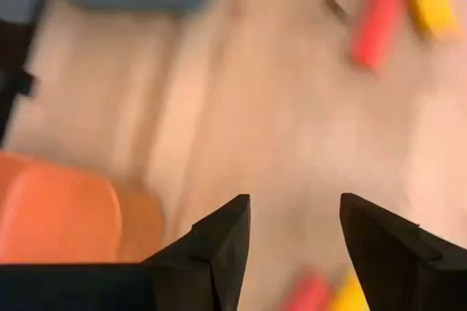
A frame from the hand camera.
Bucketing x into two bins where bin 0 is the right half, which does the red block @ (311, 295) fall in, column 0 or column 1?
Column 0.
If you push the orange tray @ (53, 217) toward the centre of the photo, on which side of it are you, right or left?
Left.
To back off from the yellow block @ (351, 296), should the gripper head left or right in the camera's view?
Left.
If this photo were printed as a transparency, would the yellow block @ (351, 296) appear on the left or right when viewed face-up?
Right.
